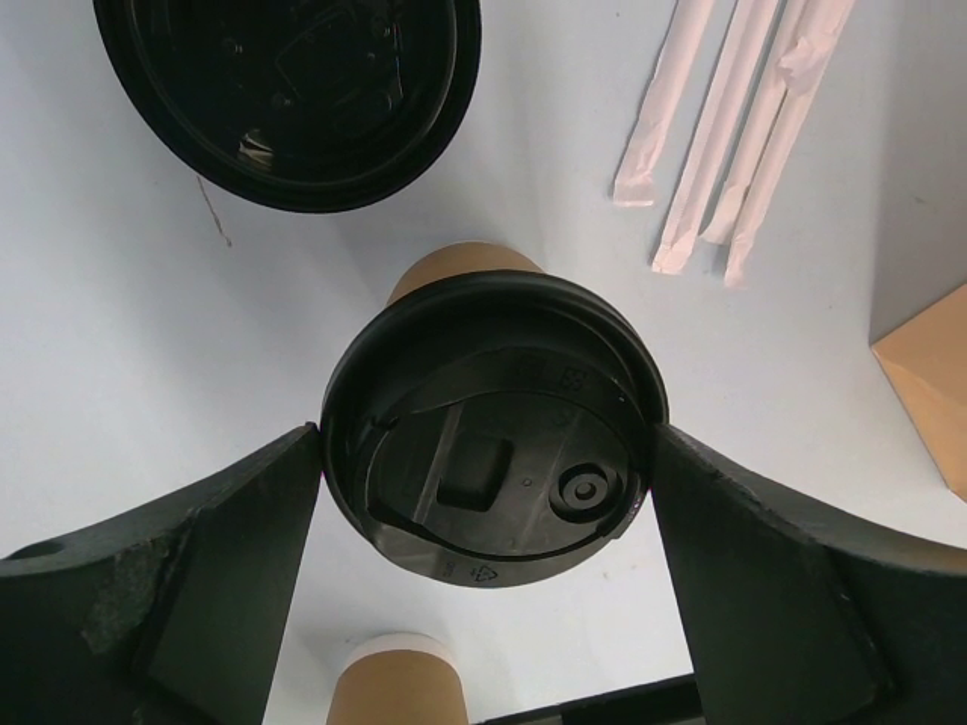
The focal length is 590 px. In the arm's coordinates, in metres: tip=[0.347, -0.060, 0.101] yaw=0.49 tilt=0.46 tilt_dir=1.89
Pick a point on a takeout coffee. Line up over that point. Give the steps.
Takeout coffee: pixel (499, 490)
Spot straight below the gripper: (481, 437)
Error right in the picture ≈ 0.003 m
Error up in the picture ≈ -0.006 m
Picture right, in the arm's axes = (cos(yaw), sin(yaw)) = (cos(0.49), sin(0.49)) = (0.882, 0.471)
Picture up, in the arm's axes = (-sin(yaw), cos(yaw)) = (-0.471, 0.882)
Move = error right · picture right + error up · picture up = 0.003 · (0.882, 0.471) + (-0.006) · (-0.471, 0.882) = (0.005, -0.004) m
Goal = tip + move = (0.347, -0.060) + (0.005, -0.004) = (0.352, -0.064) m
Distance to move = √(0.005² + (-0.004)²) = 0.006 m
Lined up before moving (within 0.02 m)? 0.006 < 0.02, so yes
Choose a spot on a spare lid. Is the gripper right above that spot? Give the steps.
Spare lid: pixel (289, 91)
Spot straight below the gripper: (481, 437)
Error right in the picture ≈ -0.048 m
Error up in the picture ≈ 0.081 m
Picture right, in the arm's axes = (cos(yaw), sin(yaw)) = (cos(0.49), sin(0.49)) = (0.882, 0.471)
Picture up, in the arm's axes = (-sin(yaw), cos(yaw)) = (-0.471, 0.882)
Move = error right · picture right + error up · picture up = -0.048 · (0.882, 0.471) + 0.081 · (-0.471, 0.882) = (-0.080, 0.049) m
Goal = tip + move = (0.347, -0.060) + (-0.080, 0.049) = (0.267, -0.011) m
Distance to move = √((-0.080)² + 0.049²) = 0.094 m
Lined up (within 0.02 m)? 0.094 ≥ 0.02, so no
